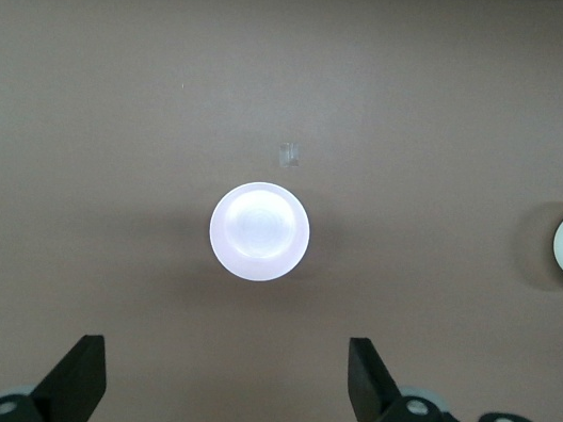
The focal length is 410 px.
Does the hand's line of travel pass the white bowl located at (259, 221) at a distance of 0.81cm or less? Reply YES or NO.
NO
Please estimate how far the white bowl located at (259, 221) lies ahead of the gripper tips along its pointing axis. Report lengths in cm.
About 37.3cm
